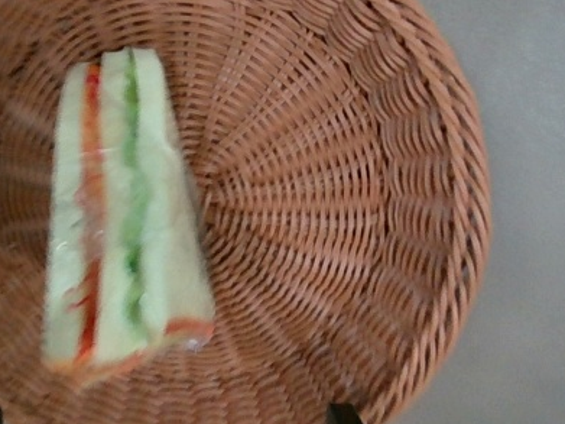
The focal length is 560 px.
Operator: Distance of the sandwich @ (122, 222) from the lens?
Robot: 0.219 m
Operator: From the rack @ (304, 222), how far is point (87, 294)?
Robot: not in this picture
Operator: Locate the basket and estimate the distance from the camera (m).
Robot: (386, 126), 0.281 m
